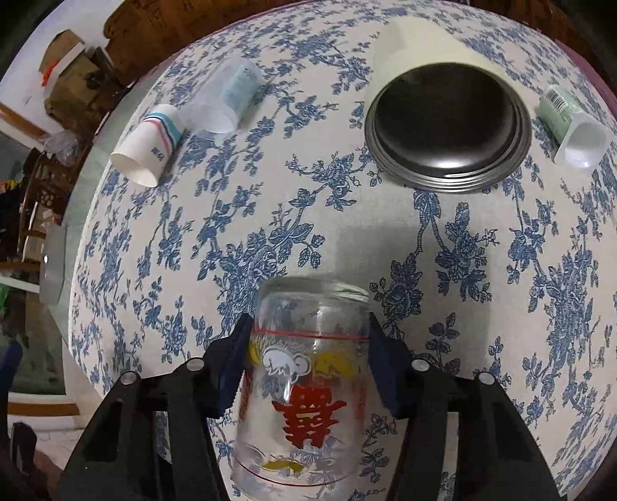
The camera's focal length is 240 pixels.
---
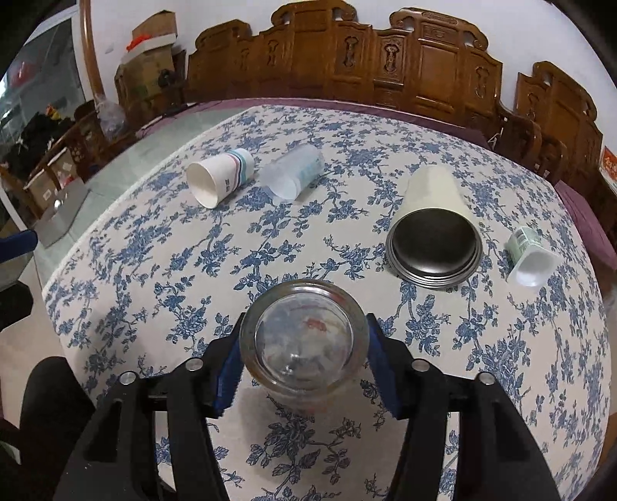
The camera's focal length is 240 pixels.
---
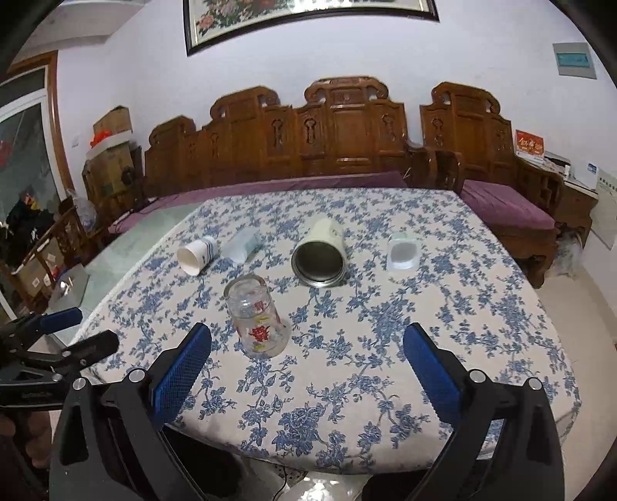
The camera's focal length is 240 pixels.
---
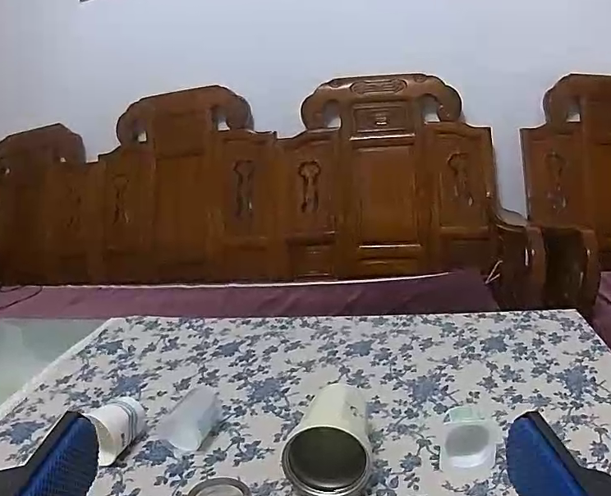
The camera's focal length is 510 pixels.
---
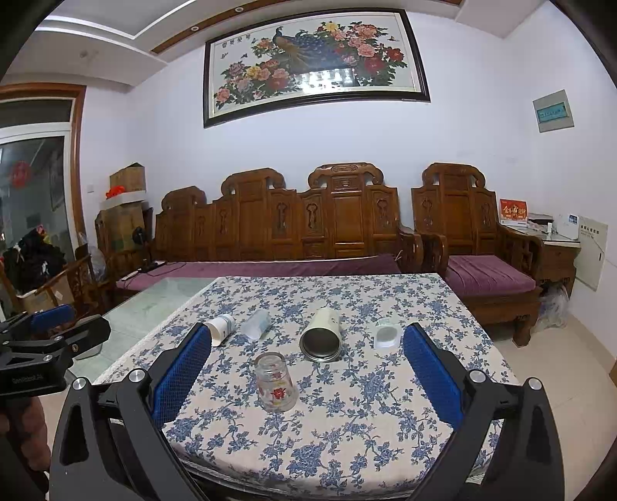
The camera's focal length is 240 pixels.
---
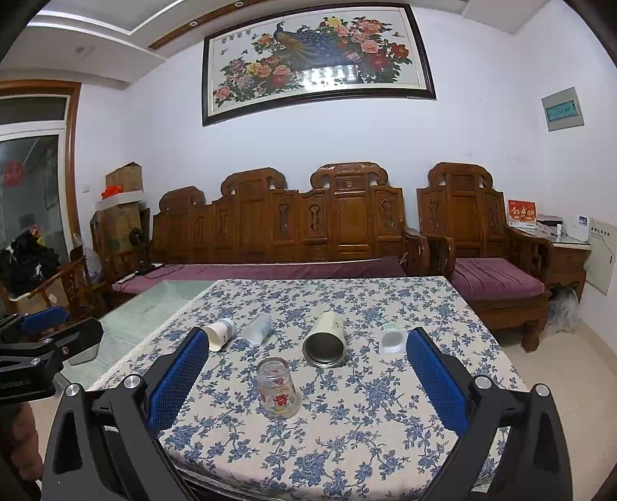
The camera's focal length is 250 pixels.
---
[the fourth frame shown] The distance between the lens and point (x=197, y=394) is 62.8 cm.
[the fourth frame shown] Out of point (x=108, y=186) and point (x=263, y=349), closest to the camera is point (x=263, y=349).
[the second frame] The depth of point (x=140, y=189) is 37.7 cm.
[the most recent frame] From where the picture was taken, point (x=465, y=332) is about 52.0 cm away.
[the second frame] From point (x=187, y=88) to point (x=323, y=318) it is 214.1 cm.
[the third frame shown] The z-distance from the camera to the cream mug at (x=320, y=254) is 41.5 cm.
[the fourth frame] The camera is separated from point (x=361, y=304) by 135.4 cm.
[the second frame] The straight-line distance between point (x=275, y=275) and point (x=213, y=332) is 8.4 cm.
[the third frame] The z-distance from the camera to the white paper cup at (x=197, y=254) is 46.4 cm.
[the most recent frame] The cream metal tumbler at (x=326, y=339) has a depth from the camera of 50.1 cm.
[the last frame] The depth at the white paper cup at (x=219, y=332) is 55.2 cm.
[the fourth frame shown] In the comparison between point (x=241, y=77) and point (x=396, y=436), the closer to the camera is point (x=396, y=436).
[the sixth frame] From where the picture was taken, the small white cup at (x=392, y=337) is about 50.0 cm away.
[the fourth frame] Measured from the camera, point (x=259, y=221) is 169.2 cm away.
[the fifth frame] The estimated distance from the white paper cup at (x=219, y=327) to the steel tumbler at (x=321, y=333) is 26.4 cm.
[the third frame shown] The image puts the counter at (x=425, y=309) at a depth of 33.8 cm.
